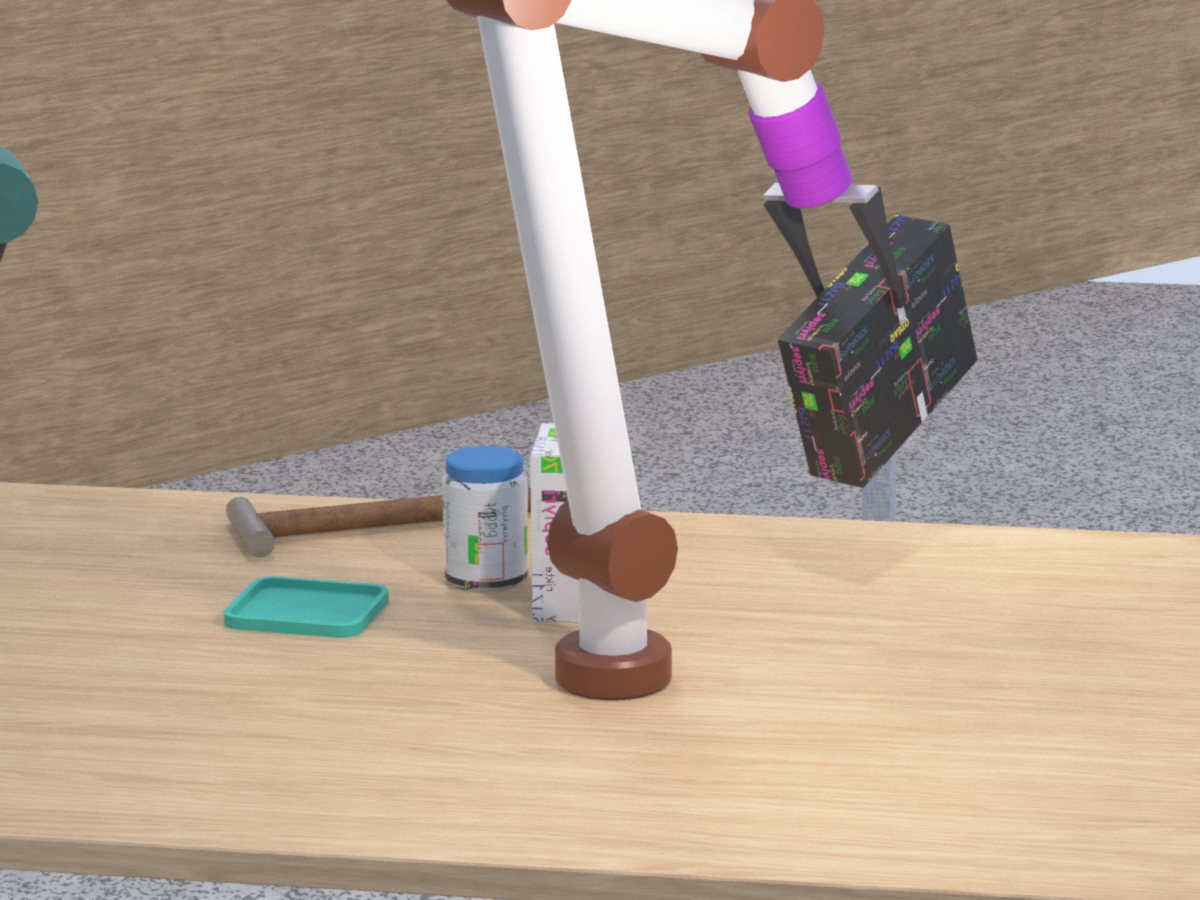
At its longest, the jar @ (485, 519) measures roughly 0.14 m.
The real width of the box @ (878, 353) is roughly 0.22 m.
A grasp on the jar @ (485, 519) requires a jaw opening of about 0.08 m.
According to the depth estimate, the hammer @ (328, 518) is 3.90 m from the camera.
